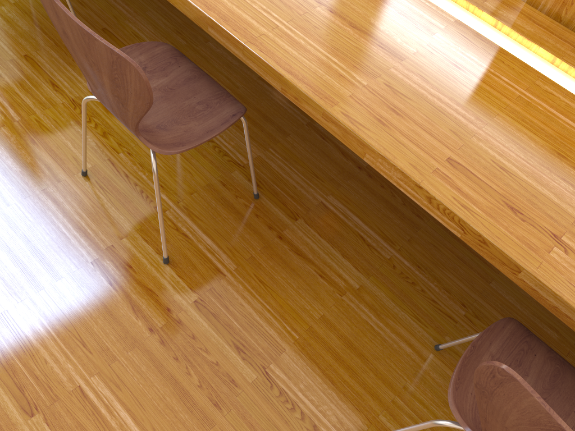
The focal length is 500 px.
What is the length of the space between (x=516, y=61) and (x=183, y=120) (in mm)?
832

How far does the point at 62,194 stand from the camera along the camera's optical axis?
152 cm

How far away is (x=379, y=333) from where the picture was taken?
1.42 m

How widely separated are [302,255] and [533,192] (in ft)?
2.36

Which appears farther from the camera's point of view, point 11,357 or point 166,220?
point 166,220

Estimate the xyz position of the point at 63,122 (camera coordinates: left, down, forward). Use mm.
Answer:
(753, -315, 1676)

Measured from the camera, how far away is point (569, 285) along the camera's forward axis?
87cm

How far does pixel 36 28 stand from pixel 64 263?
1.05m

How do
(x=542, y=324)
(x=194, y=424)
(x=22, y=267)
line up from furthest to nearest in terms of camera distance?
(x=542, y=324)
(x=22, y=267)
(x=194, y=424)

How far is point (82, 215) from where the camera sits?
4.89 ft

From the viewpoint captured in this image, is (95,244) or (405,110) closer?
(405,110)

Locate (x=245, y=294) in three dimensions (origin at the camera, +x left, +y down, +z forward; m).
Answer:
(0.12, 0.23, 1.42)

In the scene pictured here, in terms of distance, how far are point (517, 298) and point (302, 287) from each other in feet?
2.22

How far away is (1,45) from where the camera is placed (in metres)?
1.83

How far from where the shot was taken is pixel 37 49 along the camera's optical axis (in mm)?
1846

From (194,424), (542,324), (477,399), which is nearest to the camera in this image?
(477,399)

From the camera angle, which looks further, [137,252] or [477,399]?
[137,252]

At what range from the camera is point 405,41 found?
119 centimetres

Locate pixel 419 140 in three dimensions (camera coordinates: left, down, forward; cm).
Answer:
(-27, -15, 101)

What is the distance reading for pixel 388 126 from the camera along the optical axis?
102cm

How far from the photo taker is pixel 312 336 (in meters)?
1.38

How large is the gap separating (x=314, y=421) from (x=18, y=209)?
1039 mm

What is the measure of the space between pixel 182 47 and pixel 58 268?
3.35ft
